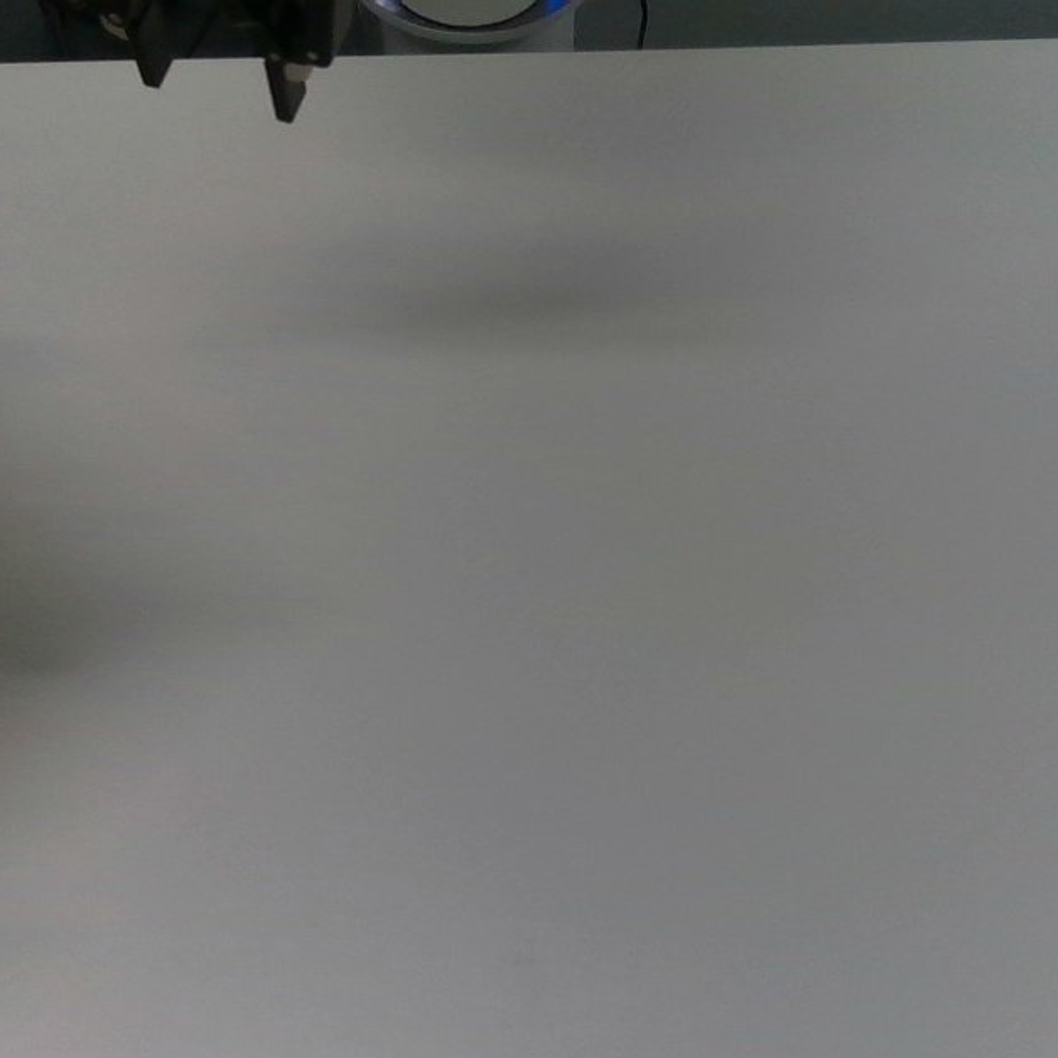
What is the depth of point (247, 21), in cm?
61.3
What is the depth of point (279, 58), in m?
0.634
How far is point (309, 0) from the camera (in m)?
0.598
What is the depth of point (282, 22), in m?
0.637
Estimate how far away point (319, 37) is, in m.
0.616
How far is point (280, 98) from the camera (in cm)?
66.1
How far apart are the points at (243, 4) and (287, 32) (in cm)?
2.9
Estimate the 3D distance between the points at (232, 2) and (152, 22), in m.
0.078
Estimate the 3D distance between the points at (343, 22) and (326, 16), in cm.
3.1
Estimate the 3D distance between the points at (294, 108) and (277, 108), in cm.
0.8
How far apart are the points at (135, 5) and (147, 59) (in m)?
0.026
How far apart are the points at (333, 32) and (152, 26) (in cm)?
9.3
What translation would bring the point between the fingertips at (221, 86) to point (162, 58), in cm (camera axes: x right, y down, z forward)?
-2.7, -1.3, 0.0
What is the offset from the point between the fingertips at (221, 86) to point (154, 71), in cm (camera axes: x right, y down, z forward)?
-3.0, -0.6, -0.3
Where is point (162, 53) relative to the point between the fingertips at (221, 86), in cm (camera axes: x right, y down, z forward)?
-2.6, -1.5, -0.1
